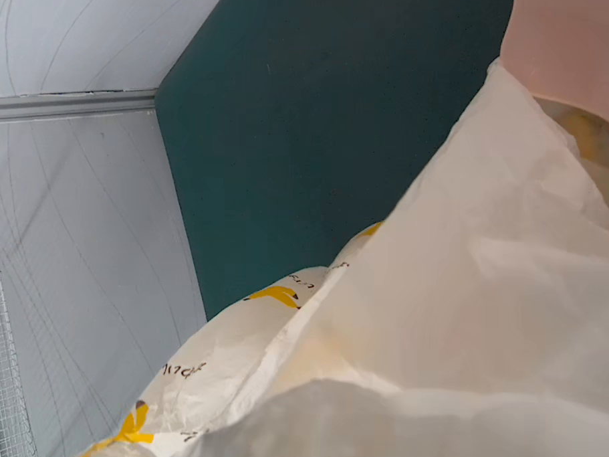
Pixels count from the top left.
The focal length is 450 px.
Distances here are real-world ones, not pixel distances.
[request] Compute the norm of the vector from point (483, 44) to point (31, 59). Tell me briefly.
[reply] 22.9 inches
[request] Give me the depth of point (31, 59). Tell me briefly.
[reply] Around 23.0 inches.
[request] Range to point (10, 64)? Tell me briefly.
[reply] I'd estimate 22.8 inches.
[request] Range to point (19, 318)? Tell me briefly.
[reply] Around 25.7 inches.
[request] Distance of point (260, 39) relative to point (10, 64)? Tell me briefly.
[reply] Around 14.7 inches.
